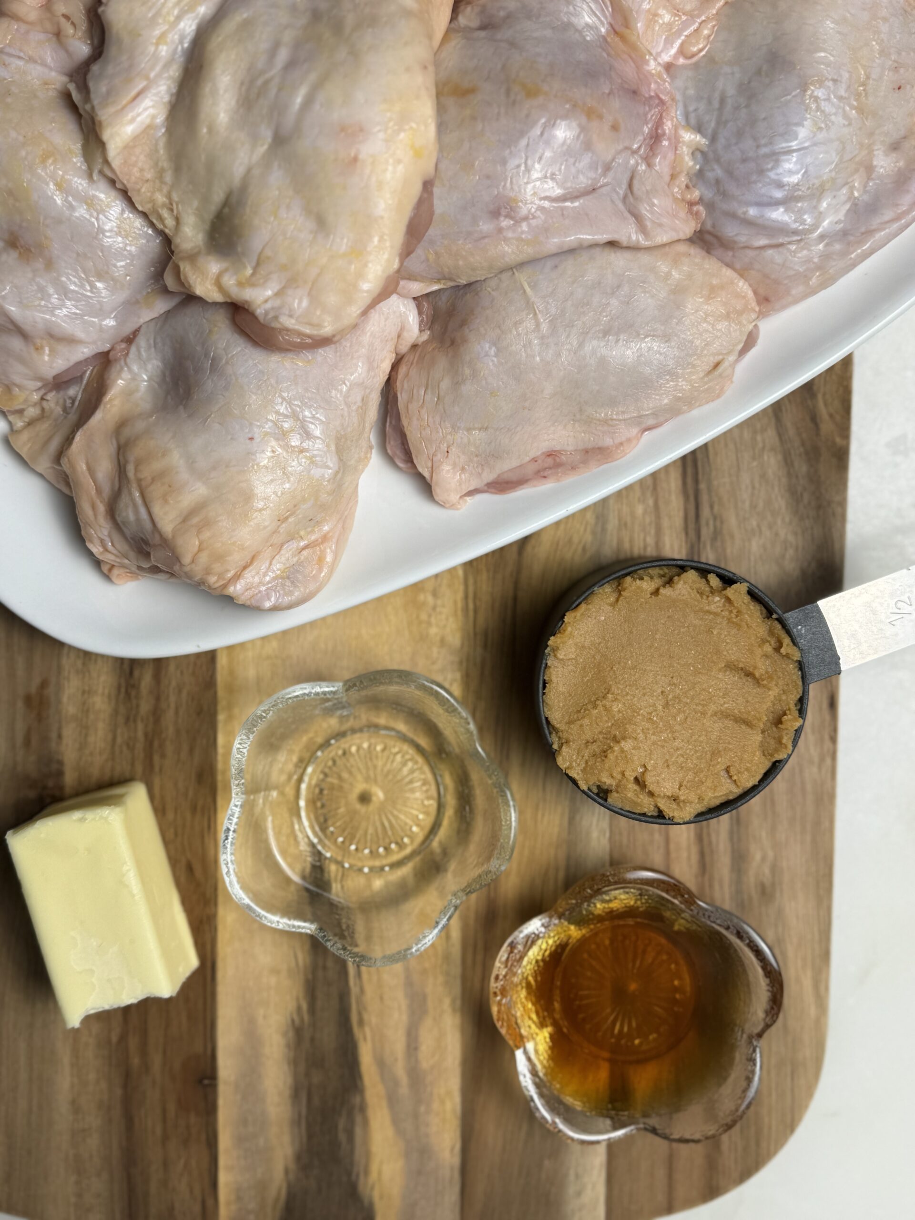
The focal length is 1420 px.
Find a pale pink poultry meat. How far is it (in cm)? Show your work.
Position in the image: (223, 450)
Edge pixels: (73, 494), (377, 406)
Size in pixels = sqrt((377 - 73)^2 + (494 - 406)^2) = 316 px
True size: about 8.0 cm
Depth = focal length * true size / size in pixels = 1420 * 8.0 / 316 = 35.9 cm
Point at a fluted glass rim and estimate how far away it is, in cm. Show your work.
Position in the image: (344, 692)
Edge pixels: (222, 836), (505, 782)
Size in pixels = sqrt((505 - 222)^2 + (836 - 782)^2) = 288 px
True size: about 8.4 cm
Depth = focal length * true size / size in pixels = 1420 * 8.4 / 288 = 41.4 cm
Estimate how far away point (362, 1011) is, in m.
0.429
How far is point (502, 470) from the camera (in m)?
0.385
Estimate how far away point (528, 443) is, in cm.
38.2
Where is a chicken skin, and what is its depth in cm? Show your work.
Position in the image: (564, 366)
Edge pixels: (388, 439), (747, 286)
Size in pixels = sqrt((747 - 388)^2 + (439 - 286)^2) = 390 px
True size: about 10.2 cm
Depth = focal length * true size / size in pixels = 1420 * 10.2 / 390 = 37.1 cm
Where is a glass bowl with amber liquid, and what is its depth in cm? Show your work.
Position in the image: (637, 1009)
Edge pixels: (493, 972), (759, 1041)
Size in pixels = sqrt((759 - 493)^2 + (1041 - 972)^2) = 275 px
True size: about 8.2 cm
Depth = focal length * true size / size in pixels = 1420 * 8.2 / 275 = 42.3 cm
